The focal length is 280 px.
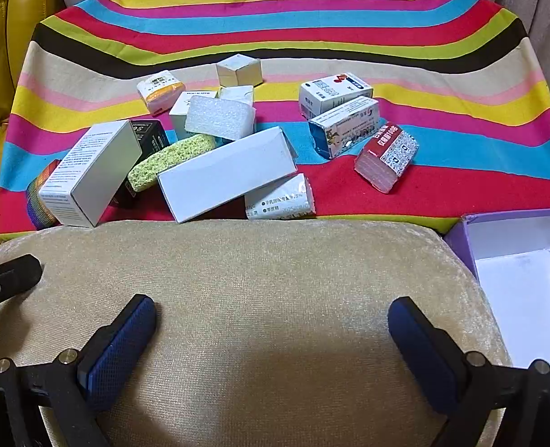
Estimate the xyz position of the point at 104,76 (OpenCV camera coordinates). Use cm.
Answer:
(-28.9, -24.8, 35.8)

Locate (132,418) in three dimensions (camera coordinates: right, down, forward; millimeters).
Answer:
(-47, 65, 67)

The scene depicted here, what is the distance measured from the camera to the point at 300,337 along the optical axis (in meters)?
0.100

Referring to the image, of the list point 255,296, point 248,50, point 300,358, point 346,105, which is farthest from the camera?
point 248,50

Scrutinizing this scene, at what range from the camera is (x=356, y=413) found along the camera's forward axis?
73 mm

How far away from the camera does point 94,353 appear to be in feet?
0.214

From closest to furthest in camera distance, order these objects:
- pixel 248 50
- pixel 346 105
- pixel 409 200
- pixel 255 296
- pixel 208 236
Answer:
pixel 255 296
pixel 208 236
pixel 409 200
pixel 346 105
pixel 248 50

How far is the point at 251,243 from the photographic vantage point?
0.145 m

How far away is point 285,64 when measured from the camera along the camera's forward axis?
36.0 cm

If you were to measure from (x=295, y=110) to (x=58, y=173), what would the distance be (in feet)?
0.808

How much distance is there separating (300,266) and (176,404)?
82 mm

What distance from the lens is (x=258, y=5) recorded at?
1.522 feet

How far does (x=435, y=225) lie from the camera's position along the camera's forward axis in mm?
214

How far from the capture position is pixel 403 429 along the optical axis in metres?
0.065

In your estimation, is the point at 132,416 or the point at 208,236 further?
the point at 208,236

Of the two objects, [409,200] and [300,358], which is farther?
[409,200]

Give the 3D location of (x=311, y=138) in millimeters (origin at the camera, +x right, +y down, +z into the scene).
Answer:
(37, -85, 269)

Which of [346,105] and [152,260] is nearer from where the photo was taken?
[152,260]

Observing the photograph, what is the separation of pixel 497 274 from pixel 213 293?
1.093ft

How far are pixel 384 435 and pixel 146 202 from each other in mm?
242

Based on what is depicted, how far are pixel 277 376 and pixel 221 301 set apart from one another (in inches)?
1.60

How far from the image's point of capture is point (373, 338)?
0.098 meters

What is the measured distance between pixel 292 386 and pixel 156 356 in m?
0.051
